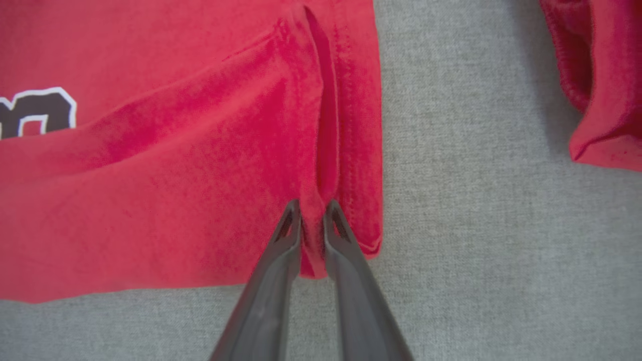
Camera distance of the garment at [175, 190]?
around 0.104 metres
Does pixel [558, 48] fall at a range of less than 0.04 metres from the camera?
nope
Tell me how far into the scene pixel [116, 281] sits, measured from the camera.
around 0.106 metres
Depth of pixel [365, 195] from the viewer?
around 0.101 metres
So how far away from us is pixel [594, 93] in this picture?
around 0.074 metres
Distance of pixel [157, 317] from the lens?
around 0.108 metres
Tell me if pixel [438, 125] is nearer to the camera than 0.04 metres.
nope
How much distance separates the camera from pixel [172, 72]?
around 0.107 metres
